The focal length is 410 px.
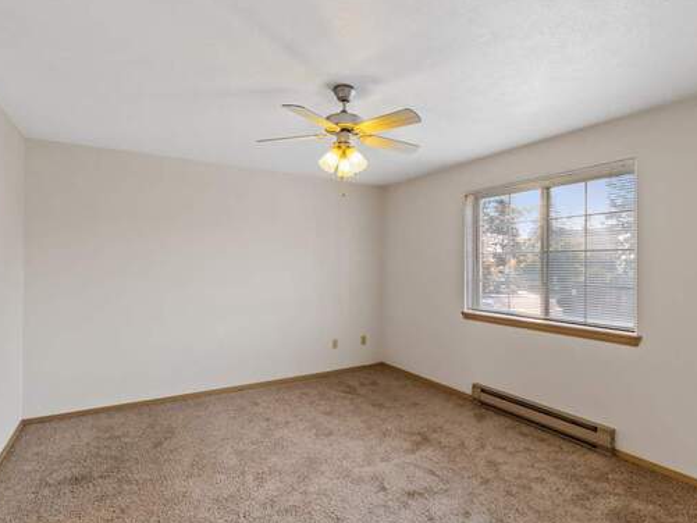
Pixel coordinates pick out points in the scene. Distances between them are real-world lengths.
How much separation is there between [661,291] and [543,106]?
1.42 m

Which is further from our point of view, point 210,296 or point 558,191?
point 210,296

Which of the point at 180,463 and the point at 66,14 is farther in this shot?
the point at 180,463

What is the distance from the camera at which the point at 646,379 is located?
2613 mm

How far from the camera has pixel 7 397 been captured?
3073 mm

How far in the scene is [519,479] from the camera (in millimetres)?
2498

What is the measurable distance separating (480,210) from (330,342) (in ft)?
7.65

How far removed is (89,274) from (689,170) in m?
4.64

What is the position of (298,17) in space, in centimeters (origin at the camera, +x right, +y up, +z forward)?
(-20, 102, 172)

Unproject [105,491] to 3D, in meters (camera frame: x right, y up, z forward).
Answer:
(-1.41, -1.34, 2.47)

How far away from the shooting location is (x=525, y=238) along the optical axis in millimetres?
3580

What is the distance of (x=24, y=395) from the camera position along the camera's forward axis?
3521 mm

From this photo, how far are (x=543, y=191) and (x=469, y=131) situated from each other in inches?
34.5

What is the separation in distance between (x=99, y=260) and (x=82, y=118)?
131 centimetres

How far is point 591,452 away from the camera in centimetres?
281

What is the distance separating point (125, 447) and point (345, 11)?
3168 millimetres

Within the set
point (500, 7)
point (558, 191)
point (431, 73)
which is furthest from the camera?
point (558, 191)

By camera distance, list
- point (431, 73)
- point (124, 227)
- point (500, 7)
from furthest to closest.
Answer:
point (124, 227), point (431, 73), point (500, 7)

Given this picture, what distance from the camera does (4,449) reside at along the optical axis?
2.96m

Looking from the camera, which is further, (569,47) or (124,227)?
(124,227)

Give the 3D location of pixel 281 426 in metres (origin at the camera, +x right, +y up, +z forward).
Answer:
(-0.54, -1.35, 3.40)

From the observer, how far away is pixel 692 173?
2411 mm

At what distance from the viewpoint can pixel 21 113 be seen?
9.64ft
